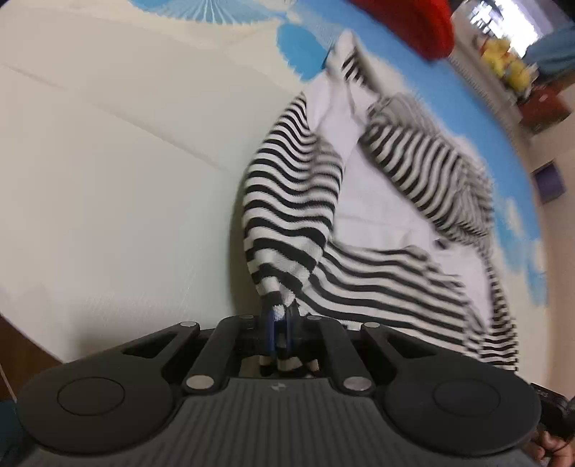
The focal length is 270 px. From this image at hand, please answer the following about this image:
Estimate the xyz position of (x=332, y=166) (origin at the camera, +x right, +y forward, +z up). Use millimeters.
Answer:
(46, 231, 67)

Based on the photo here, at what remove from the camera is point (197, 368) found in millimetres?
65

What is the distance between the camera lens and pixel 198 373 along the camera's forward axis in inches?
2.48

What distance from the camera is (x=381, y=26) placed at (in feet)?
1.809

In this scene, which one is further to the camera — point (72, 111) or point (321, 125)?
point (321, 125)

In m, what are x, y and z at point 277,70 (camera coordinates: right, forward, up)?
(-0.005, 0.276, 0.207)

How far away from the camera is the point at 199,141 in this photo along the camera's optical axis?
0.208 meters

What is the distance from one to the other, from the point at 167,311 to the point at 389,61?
2.018 ft

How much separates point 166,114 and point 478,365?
261mm

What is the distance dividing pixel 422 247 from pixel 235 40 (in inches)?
13.46

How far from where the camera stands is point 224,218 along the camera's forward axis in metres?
0.200

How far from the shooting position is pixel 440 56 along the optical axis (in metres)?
0.591

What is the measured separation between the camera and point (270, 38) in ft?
0.967

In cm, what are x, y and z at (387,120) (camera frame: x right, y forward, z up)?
(13.4, 29.6, 15.5)

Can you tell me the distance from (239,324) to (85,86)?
0.258 m

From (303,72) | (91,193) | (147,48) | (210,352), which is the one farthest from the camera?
(303,72)

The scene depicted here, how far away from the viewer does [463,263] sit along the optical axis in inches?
13.05

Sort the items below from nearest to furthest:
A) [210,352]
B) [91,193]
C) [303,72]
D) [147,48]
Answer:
[210,352]
[91,193]
[147,48]
[303,72]

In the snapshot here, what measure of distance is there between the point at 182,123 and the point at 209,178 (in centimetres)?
6.0

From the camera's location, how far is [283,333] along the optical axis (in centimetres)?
10.7

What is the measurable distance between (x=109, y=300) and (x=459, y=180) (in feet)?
1.397

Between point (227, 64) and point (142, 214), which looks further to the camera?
point (227, 64)

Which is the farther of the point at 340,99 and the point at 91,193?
the point at 340,99
